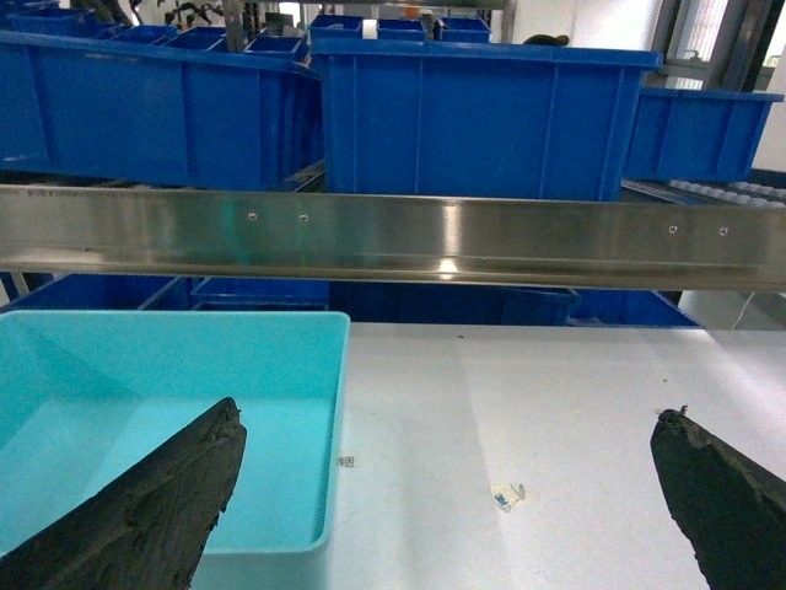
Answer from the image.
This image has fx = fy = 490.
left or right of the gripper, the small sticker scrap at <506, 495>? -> Should be right.
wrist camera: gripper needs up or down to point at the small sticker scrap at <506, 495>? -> It's down.
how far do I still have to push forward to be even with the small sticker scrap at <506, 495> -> Estimated 19.8 cm.
